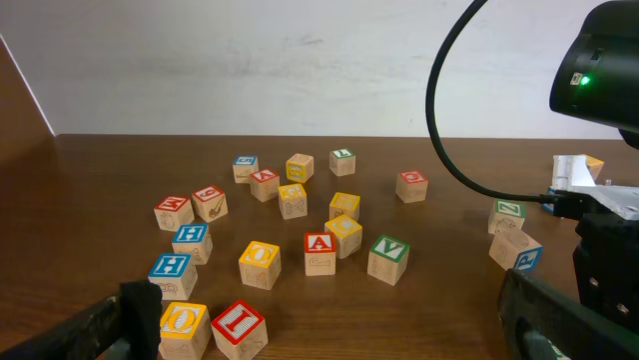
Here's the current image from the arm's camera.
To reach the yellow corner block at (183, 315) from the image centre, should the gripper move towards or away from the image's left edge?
Towards.

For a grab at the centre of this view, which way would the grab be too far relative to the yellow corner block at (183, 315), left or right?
Right.

